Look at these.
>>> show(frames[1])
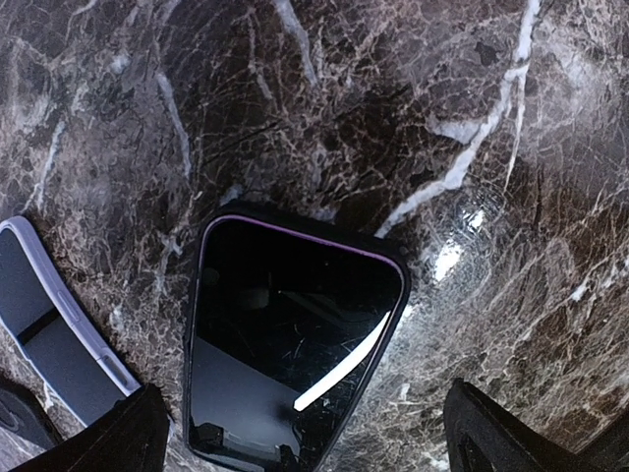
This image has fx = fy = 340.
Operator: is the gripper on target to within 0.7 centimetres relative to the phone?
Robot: no
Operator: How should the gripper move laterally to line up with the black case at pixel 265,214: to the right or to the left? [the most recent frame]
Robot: left
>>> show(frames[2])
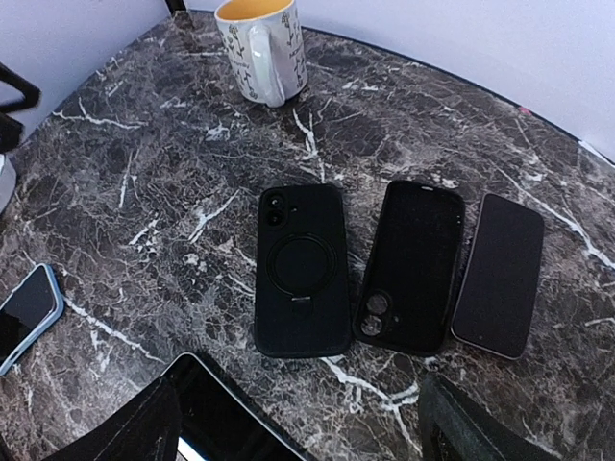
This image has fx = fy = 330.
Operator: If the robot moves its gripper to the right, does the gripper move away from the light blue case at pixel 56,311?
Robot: yes
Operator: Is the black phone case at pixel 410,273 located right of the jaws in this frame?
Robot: yes
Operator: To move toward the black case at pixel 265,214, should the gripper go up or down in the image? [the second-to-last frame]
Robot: up
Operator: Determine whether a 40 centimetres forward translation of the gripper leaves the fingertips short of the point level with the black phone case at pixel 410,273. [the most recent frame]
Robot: no
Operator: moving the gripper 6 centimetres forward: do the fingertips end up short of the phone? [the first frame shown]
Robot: no
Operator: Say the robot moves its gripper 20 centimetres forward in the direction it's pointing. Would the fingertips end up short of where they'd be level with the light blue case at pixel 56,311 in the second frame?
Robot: no
